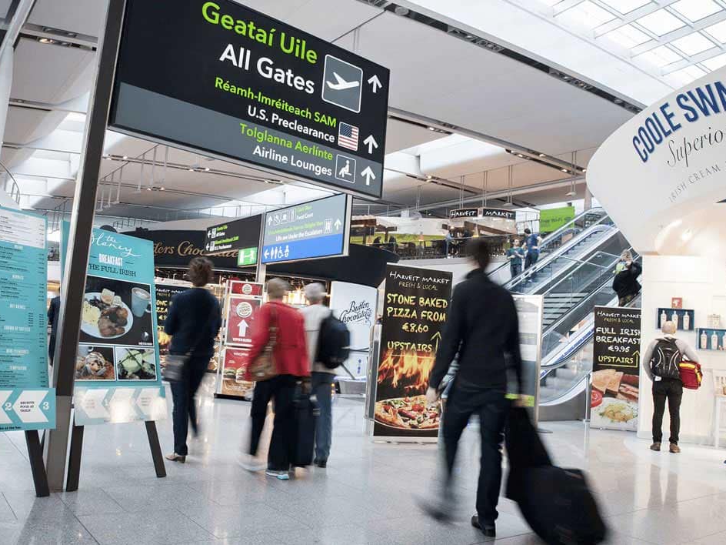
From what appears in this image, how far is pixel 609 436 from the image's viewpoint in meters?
8.93

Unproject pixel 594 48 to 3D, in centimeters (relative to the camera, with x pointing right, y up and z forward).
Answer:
(449, 435, 1238)

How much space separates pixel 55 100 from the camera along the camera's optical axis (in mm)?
14682

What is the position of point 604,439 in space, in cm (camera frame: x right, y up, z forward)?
(318, -221, 841)

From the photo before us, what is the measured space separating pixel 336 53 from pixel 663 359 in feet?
17.5

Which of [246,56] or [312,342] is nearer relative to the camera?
[246,56]

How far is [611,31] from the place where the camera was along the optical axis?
12.2 metres

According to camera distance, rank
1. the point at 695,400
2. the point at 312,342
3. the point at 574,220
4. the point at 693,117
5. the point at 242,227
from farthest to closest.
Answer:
1. the point at 574,220
2. the point at 242,227
3. the point at 695,400
4. the point at 693,117
5. the point at 312,342

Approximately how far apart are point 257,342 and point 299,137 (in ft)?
4.89

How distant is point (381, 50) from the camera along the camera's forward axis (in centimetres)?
1137

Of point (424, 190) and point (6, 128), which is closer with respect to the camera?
point (6, 128)

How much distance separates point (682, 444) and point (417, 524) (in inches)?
249

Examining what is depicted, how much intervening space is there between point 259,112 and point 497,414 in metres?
2.43

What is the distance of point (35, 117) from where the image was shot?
16.0 m

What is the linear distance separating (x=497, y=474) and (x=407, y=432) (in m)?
3.47

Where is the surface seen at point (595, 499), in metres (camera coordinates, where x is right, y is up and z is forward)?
(1.14, -1.11, 3.11)

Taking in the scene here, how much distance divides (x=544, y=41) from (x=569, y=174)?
9775 millimetres

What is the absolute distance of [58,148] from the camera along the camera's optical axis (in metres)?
18.6

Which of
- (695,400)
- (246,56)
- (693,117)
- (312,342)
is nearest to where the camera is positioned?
(246,56)

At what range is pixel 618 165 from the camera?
7.78 m

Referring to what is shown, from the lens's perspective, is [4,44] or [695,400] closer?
[695,400]

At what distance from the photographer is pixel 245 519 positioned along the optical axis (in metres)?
3.40

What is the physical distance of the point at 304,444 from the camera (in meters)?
4.71
